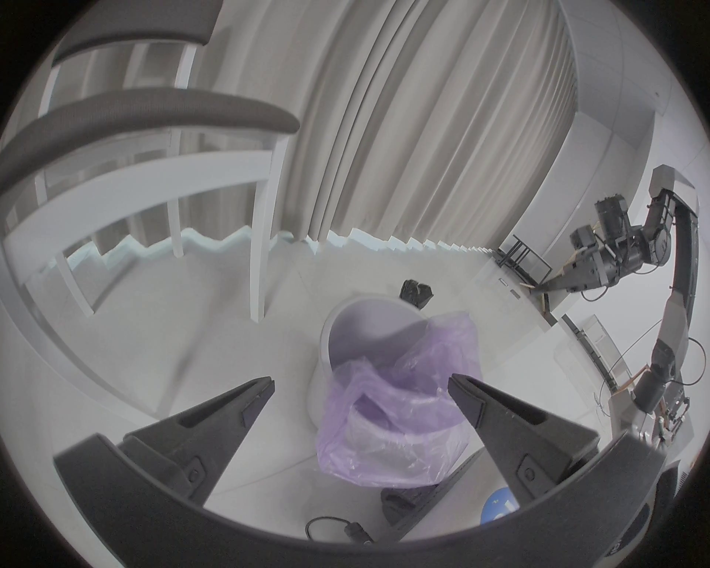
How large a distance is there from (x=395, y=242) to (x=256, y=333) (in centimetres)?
99.2

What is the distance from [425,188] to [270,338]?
3.312ft

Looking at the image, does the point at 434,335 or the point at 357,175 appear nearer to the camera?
the point at 434,335

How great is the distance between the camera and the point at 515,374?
678 millimetres

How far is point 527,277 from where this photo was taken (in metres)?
2.384

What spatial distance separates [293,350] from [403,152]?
2.960 ft

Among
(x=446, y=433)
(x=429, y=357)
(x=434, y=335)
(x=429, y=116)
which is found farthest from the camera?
(x=429, y=116)

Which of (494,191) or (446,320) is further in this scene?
(494,191)

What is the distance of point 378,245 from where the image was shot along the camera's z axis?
1064 millimetres

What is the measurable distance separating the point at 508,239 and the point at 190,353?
3.630 metres

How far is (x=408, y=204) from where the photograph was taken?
99.8cm

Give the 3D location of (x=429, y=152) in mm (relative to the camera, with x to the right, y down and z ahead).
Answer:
(340, -608, 739)

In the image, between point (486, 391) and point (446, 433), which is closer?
point (486, 391)

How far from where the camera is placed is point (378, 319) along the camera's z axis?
1.171 feet

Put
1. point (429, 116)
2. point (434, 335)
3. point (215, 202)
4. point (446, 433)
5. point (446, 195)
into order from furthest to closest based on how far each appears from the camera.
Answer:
point (446, 195), point (429, 116), point (215, 202), point (434, 335), point (446, 433)

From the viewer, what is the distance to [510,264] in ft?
8.132

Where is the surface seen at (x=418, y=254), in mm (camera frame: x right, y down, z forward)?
(407, -197, 1197)

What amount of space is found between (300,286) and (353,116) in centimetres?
58.3

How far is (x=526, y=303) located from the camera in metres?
1.543

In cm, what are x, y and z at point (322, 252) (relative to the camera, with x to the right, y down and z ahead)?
(-14.0, -13.8, 80.5)

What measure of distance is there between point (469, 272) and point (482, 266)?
1.695 feet

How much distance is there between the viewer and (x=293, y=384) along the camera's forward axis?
38.2 cm

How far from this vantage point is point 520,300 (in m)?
1.508
